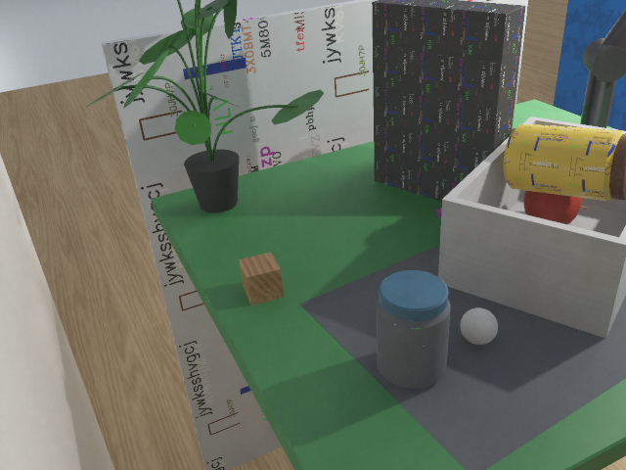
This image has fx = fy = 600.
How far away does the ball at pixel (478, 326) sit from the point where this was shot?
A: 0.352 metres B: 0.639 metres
B

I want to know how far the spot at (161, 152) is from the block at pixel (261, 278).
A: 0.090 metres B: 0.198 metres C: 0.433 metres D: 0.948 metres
C

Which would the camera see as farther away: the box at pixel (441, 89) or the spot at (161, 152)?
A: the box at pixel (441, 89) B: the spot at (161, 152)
B

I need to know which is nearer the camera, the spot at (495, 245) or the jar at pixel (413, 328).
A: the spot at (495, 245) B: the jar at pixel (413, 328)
B

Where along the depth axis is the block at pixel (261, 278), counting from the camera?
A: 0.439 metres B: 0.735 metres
B

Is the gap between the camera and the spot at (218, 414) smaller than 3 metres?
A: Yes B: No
A

